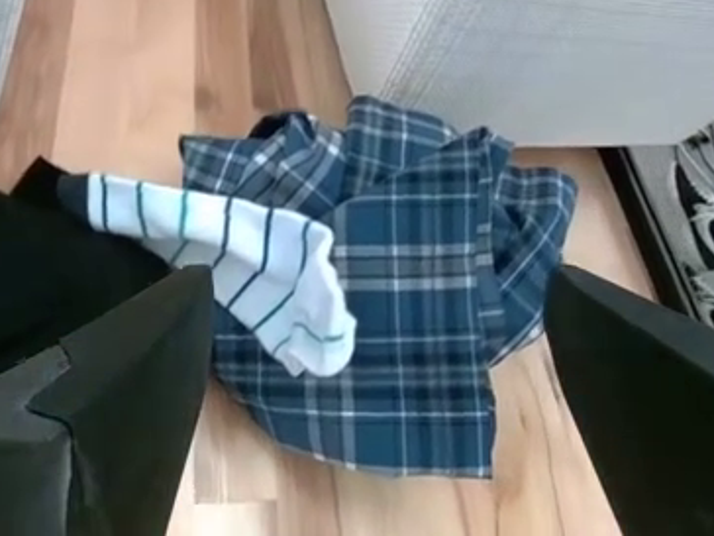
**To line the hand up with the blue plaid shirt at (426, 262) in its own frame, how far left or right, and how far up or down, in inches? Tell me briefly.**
Go 1.8 inches to the right and 3.8 inches down.

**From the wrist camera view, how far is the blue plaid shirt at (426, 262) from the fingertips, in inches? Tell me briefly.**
Something like 8.8 inches.

